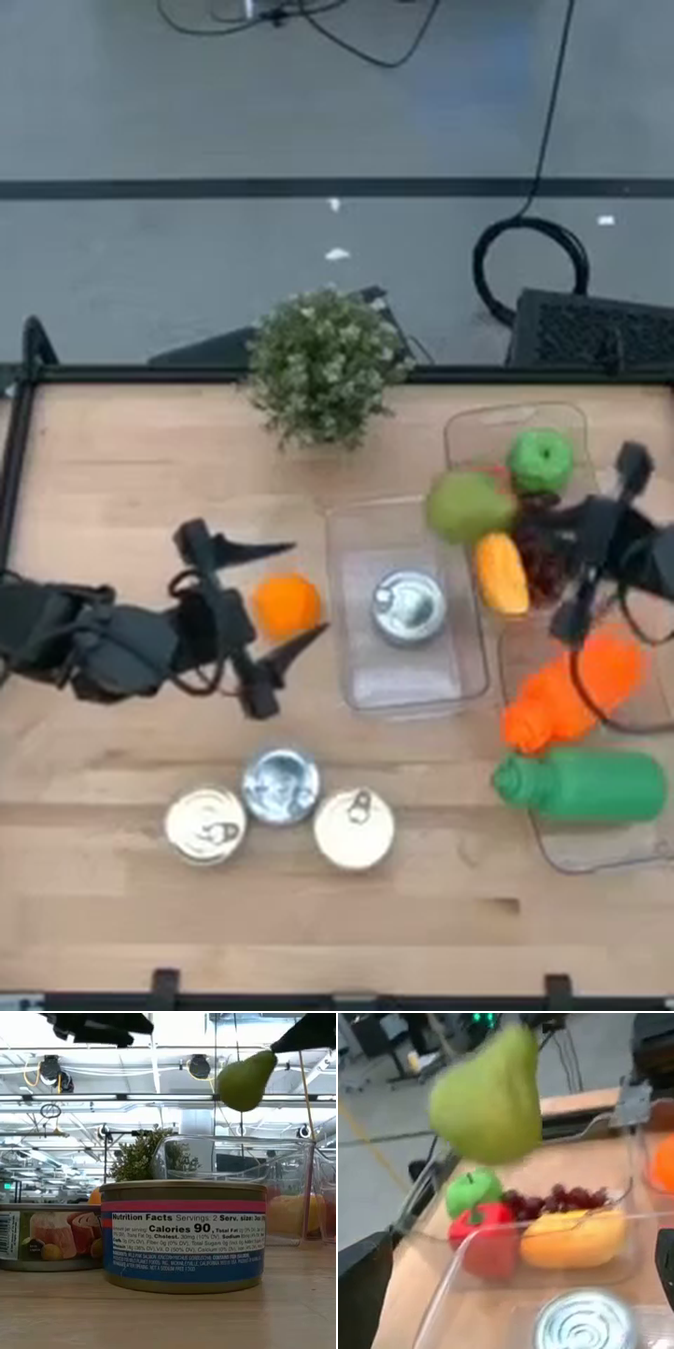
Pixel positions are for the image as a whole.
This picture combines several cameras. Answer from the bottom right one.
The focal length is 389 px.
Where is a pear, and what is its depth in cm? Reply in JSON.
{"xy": [487, 1098], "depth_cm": 25.2}
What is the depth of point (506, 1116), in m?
0.25
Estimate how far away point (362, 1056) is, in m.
5.54
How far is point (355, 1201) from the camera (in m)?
2.72
